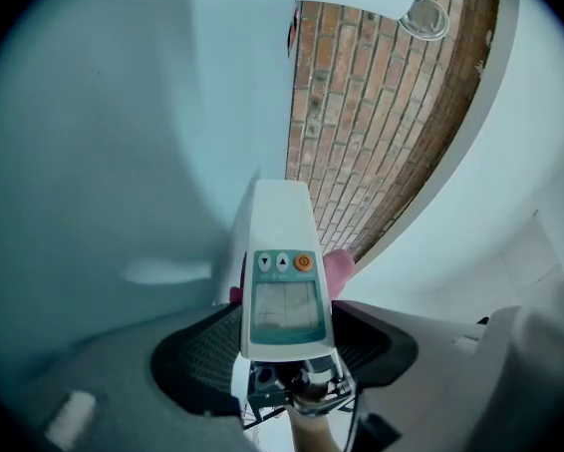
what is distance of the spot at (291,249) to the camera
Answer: About 4.0 in.
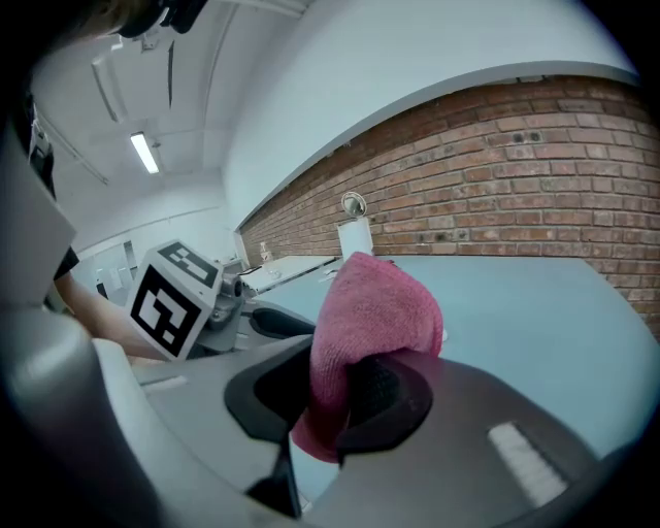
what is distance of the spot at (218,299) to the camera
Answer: About 4.9 in.
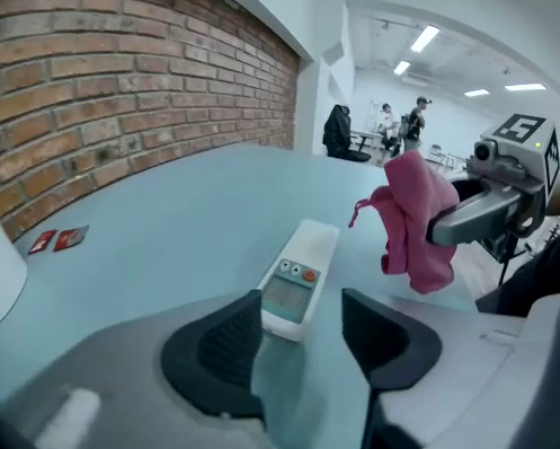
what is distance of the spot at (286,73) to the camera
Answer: About 39.4 in.
